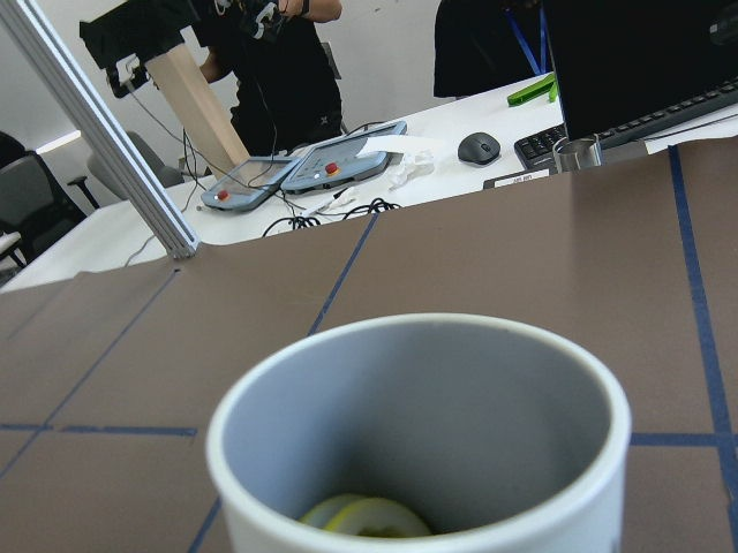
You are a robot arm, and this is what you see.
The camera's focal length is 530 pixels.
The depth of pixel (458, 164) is 108.0 cm.
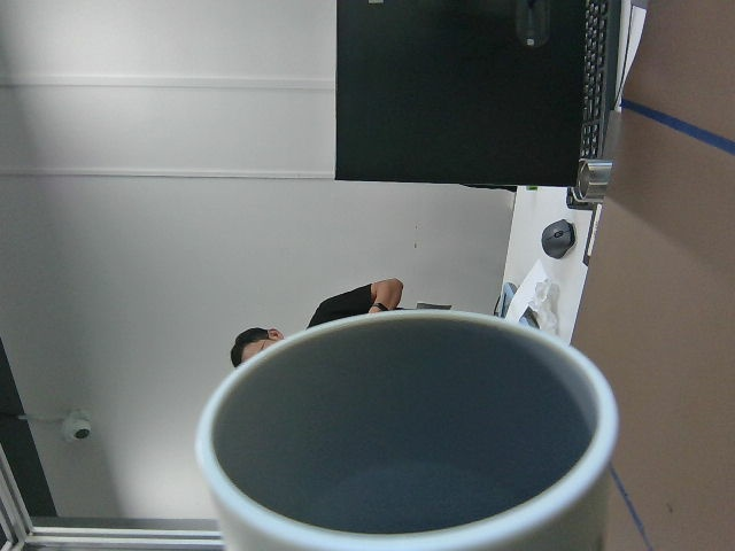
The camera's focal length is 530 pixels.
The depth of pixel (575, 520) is 8.6 cm.
